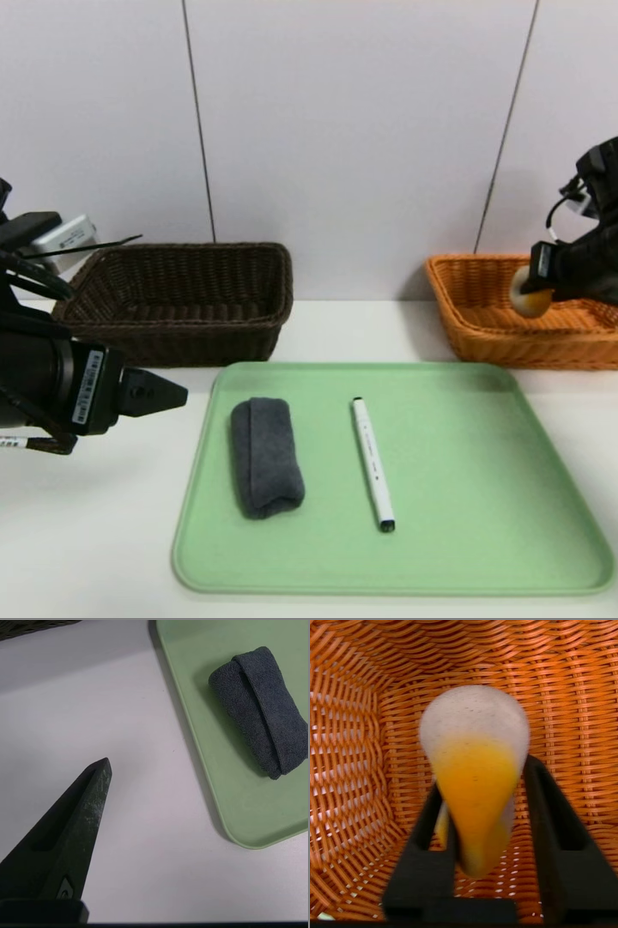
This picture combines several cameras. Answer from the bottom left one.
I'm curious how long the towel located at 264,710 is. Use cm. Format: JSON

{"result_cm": 11.5}

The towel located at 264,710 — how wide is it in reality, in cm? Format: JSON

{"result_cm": 5.7}

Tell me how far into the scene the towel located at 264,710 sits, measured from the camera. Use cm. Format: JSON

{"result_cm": 24.3}

